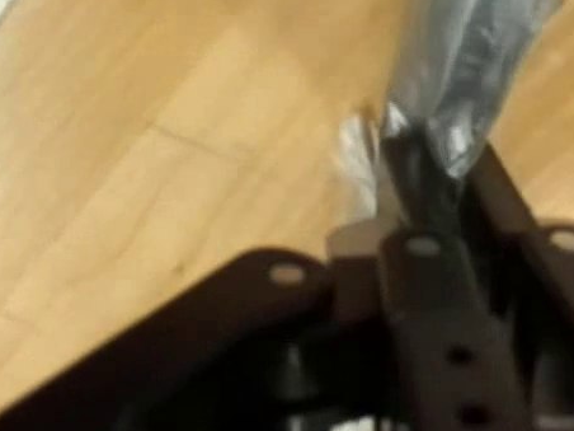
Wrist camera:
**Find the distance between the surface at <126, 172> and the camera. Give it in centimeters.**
Roughly 19.4 centimeters

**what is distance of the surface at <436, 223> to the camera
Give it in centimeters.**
Roughly 13.8 centimeters

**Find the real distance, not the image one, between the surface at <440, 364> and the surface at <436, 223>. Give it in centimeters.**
Roughly 4.6 centimeters

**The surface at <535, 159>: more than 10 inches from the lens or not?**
No

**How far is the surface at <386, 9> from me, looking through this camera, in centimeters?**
Roughly 17.5 centimeters

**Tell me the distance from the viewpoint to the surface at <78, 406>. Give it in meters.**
Roughly 0.095 meters

